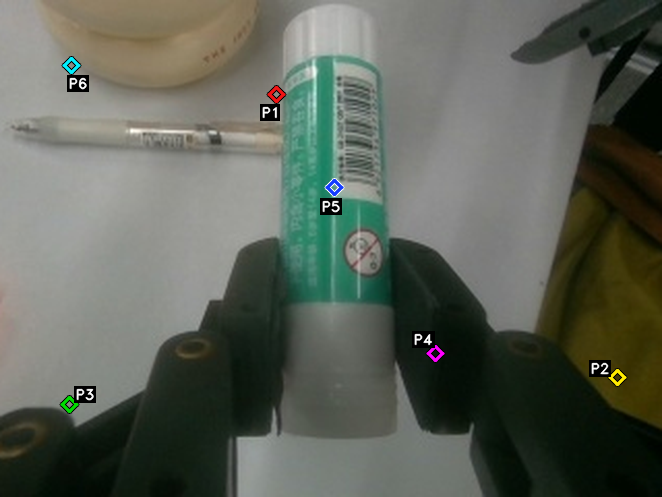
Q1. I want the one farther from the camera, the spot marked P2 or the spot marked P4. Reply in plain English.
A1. Comparing how far the spot marked P2 and the spot marked P4 are from the camera, the farther is the spot marked P2.

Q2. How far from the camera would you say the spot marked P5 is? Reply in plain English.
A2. From where the picture was taken, the spot marked P5 is about 0.086 m away.

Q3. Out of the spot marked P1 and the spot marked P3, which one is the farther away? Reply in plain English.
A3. Ranking the spot marked P1 and the spot marked P3 by depth, the farther comes out as the spot marked P1.

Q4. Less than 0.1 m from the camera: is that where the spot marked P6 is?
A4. no

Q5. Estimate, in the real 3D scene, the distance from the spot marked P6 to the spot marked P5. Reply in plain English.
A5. As the crow flies, the spot marked P6 to the spot marked P5 is 0.194 m.

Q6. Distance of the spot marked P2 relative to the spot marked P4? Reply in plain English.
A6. In the real scene, the spot marked P4 and the spot marked P2 are separated by 0.238 m, point to point.

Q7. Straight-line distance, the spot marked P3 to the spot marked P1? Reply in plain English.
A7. The direct distance between the spot marked P3 and the spot marked P1 works out to 0.169 m.

